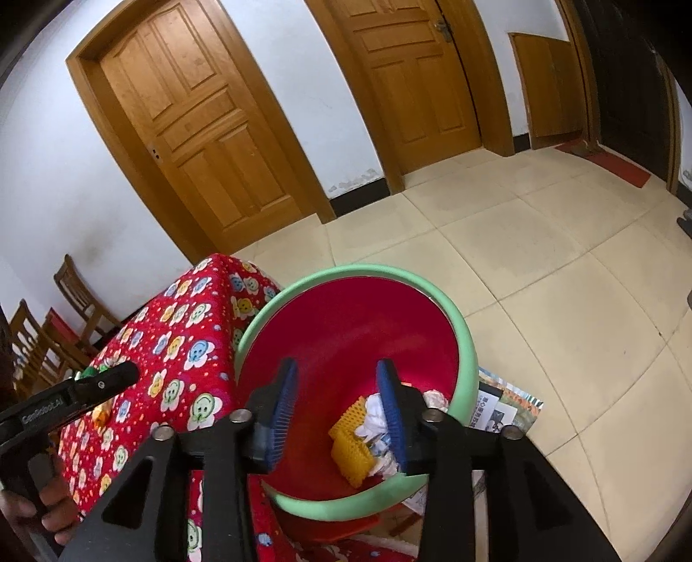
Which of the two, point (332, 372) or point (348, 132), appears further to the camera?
point (348, 132)

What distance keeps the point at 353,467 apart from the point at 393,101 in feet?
5.759

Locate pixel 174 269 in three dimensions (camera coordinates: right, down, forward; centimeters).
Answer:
(-113.6, -18.2, 158.4)

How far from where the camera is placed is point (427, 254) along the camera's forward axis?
1.047m

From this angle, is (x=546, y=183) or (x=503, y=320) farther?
(x=546, y=183)

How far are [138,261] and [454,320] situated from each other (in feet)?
6.488

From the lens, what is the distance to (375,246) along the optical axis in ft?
4.003

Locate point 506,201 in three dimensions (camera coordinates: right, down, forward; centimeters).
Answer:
(82.0, -46.8, 107.9)

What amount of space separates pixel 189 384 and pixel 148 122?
177.3 cm

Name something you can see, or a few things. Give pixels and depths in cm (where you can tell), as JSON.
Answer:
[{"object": "yellow mesh wrapper", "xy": [350, 450]}, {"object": "bin", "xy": [469, 346], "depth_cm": 17.1}]

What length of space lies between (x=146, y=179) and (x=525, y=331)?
1.957 metres

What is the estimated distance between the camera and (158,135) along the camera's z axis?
1147mm

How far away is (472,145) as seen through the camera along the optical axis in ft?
5.046

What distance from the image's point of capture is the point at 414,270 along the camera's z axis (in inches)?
40.09

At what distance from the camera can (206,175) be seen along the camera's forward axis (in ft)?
4.619

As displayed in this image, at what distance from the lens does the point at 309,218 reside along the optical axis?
168.4 centimetres

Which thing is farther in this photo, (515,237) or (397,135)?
(397,135)

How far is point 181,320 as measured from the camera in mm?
311
